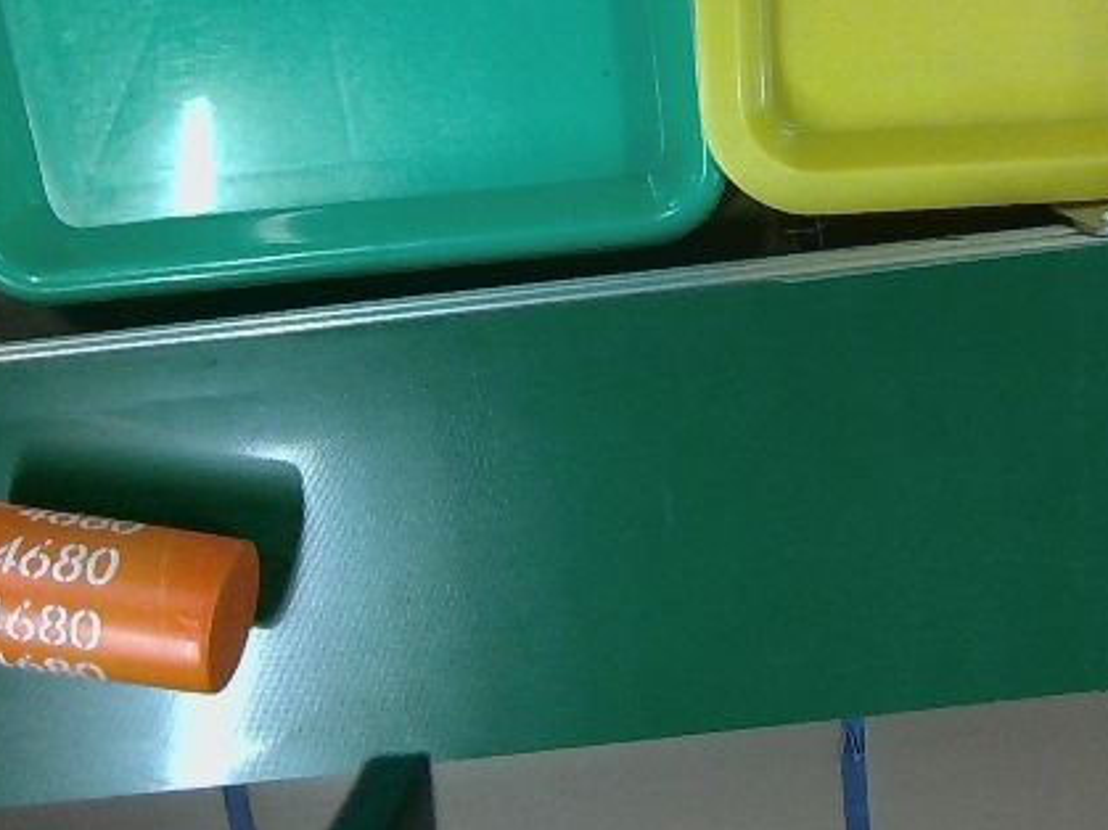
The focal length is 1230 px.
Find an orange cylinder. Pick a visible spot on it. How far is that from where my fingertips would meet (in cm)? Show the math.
Where the fingertips would meet: at (799, 773), depth: about 16.0 cm
Orange cylinder: at (54, 593), depth: about 35.4 cm
Forward = object depth - fingertip depth = 35.4 - 16.0 = 19.4 cm
Right of the fingertips: about -20.1 cm
Down from the fingertips: about 1.8 cm
Distance = sqrt(forward^2 + right^2 + down^2) = sqrt(19.4^2 + (-20.1)^2 + 1.8^2) = 28.0 cm
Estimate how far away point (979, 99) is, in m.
0.415
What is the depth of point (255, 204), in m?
0.419
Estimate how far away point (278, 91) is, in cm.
40.9
